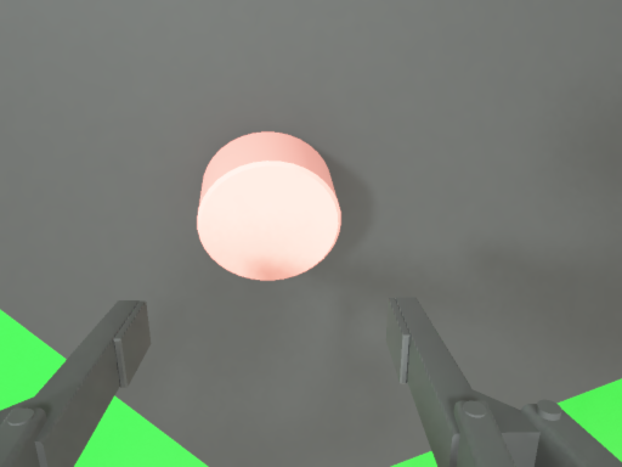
What two moves in the plane normal to the approach direction would put the TCP in line with the cylinder? Give it in metres. Format: JSON Count right and down as positive.
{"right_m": -0.003, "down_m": -0.022}

Homework: in the wrist camera image, how far above or below the gripper axis is the point at (470, 63)? Give it in metres. Format: JSON Use signs: + is down.
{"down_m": -0.077}

For the point at (470, 63), what's the left/right correction for the gripper? Give it in metres. Format: JSON Positive means right.
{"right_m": 0.082}

Looking through the wrist camera, do I go up or down to face the point at (577, 46) head-on? Format: JSON
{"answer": "up"}

wrist cam: the point at (508, 348) above or below the jaws' center line, how far
Give it in metres. Format: JSON Positive means down.
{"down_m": 0.094}

Along the gripper's pointing direction, how far is the fingertip plane from the cylinder? Give it in metres. Format: JSON
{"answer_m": 0.055}

How far into the scene is the point at (508, 348), counting from the camera? Give it in metres. Format: JSON
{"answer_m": 0.315}

how far is the point at (470, 63) in front of gripper along the direction its pointing
Give it in metres. Format: JSON
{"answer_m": 0.077}

